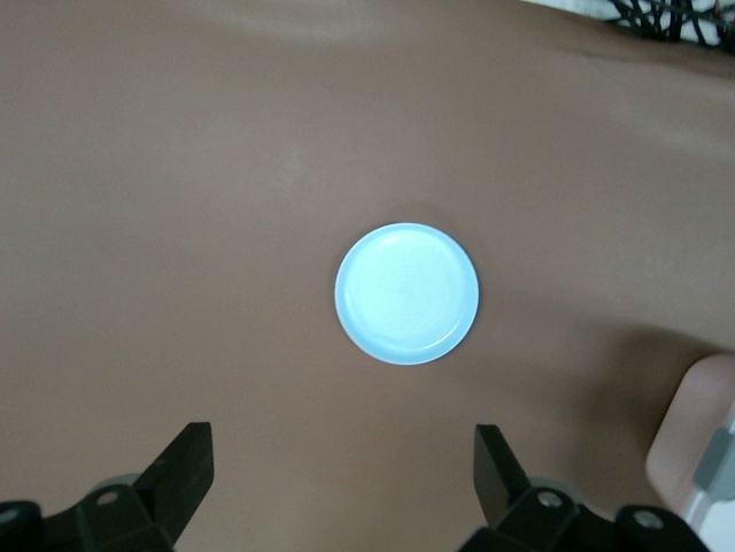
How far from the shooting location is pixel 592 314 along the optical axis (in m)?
0.572

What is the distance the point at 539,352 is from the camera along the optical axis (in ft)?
1.919

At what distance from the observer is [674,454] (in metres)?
0.504

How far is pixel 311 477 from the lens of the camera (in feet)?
2.109

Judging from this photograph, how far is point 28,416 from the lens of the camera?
696 millimetres

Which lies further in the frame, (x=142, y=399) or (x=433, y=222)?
(x=142, y=399)

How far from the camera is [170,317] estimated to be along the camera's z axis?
2.130 feet

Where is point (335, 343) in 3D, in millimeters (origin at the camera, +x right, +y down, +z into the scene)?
(-49, 86, 620)

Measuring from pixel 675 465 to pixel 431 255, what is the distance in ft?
1.201

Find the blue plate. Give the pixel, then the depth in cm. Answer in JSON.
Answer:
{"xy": [407, 293], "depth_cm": 59.3}

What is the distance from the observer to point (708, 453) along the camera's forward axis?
0.429m

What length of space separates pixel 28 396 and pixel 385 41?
75.2 centimetres

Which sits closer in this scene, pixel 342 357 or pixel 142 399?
pixel 342 357

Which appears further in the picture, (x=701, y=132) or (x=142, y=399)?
(x=142, y=399)

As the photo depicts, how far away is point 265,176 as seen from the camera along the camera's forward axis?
2.006 ft

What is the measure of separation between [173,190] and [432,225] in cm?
36.8

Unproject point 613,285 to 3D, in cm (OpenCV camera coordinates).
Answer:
(31.0, 0.6, 56.5)

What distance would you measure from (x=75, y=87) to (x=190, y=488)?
28.05 inches
